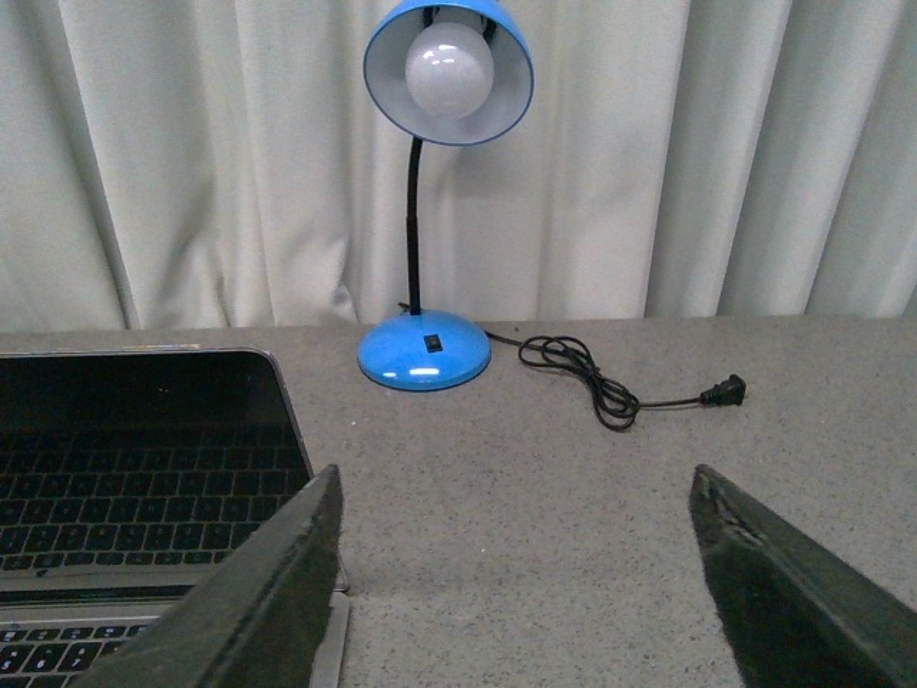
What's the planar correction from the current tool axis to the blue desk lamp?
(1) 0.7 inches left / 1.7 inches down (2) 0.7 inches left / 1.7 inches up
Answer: 2
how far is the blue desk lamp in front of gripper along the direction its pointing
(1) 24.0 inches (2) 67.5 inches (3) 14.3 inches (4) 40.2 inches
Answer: 3
